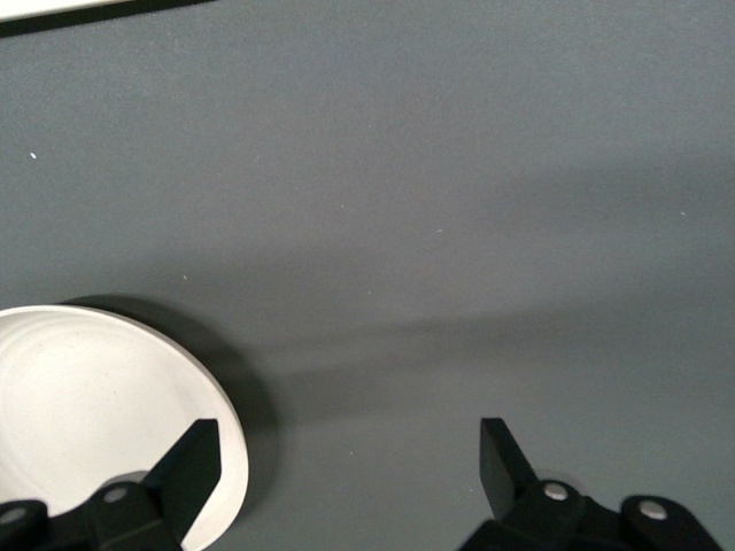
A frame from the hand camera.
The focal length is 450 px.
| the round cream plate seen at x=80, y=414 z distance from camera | 29.3 cm |
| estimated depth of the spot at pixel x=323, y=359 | 27.6 cm |
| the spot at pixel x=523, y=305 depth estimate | 26.0 cm |
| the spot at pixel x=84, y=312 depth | 24.1 cm |
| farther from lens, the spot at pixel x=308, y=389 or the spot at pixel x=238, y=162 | the spot at pixel x=308, y=389 |
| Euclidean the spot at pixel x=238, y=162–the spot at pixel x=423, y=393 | 17.6 cm |
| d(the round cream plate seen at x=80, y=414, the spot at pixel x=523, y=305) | 29.4 cm |
